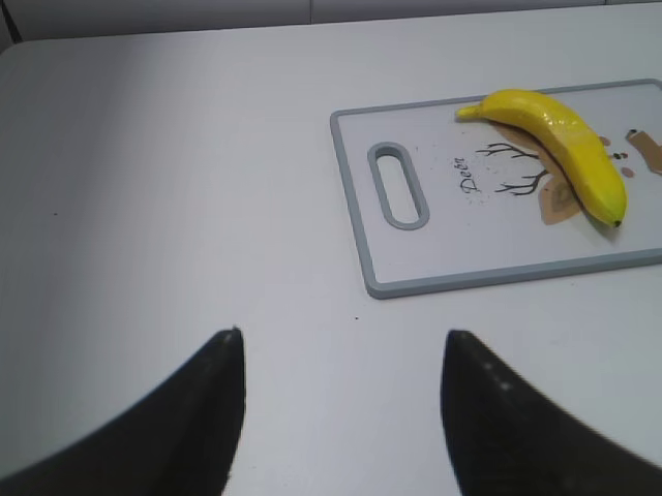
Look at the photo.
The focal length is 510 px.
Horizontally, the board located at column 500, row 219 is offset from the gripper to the right.
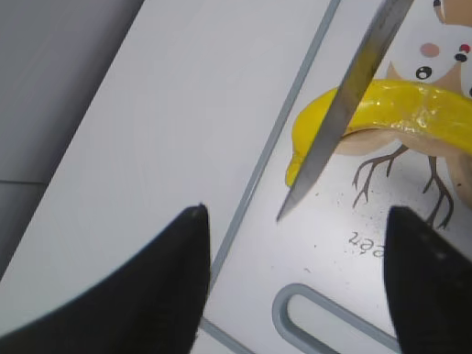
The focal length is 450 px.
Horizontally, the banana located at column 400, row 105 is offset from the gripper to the right.
